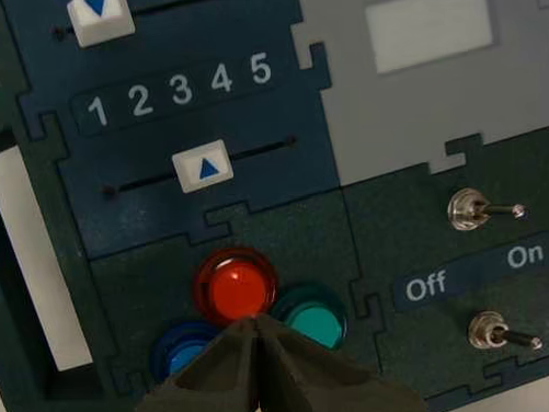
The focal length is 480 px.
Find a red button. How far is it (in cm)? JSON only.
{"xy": [237, 286], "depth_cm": 17.3}
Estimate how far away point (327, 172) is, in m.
0.180
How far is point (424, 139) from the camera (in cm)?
18.4
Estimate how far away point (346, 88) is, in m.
0.177
